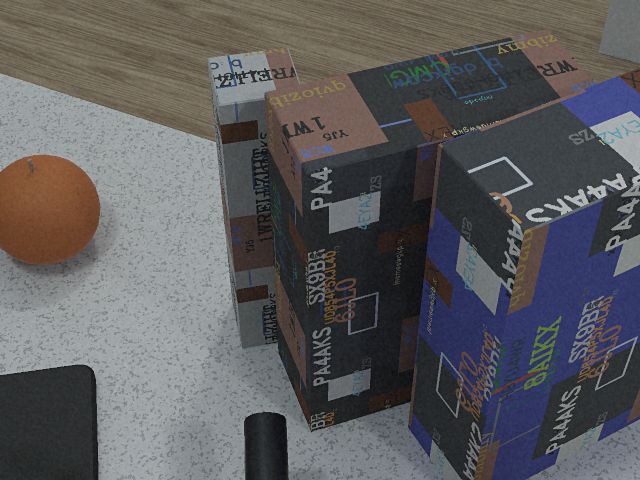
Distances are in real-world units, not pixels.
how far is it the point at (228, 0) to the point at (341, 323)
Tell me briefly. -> Around 1656 millimeters, point to point.
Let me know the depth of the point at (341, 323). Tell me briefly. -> Roughly 532 millimeters.
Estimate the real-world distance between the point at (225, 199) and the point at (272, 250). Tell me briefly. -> Around 42 millimeters, point to point.
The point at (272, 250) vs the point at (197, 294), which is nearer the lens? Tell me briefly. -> The closer one is the point at (272, 250).
